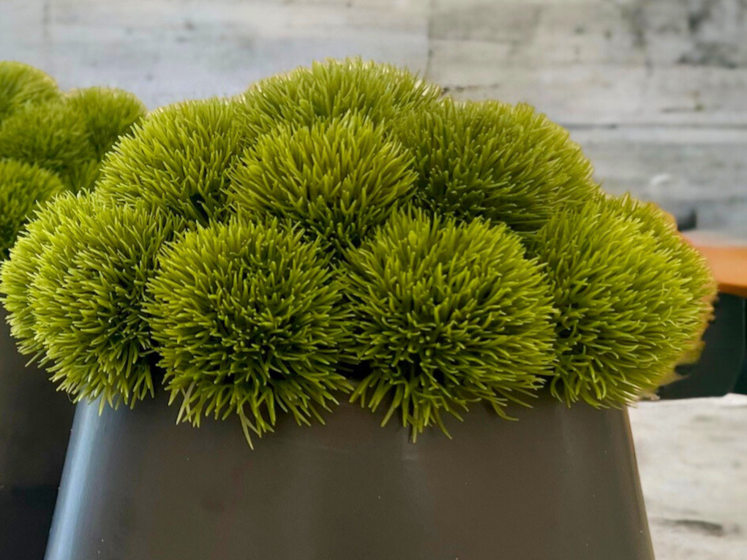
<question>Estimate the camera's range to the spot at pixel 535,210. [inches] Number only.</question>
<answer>24.7</answer>
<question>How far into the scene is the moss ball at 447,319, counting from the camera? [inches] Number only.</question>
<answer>23.1</answer>
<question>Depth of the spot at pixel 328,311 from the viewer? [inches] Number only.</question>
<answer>23.3</answer>
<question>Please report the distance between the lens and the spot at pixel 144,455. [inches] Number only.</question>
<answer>24.9</answer>
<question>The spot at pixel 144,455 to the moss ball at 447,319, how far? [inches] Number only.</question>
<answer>4.0</answer>
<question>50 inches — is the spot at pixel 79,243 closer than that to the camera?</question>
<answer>Yes</answer>
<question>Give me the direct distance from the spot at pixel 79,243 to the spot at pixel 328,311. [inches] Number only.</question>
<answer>3.3</answer>
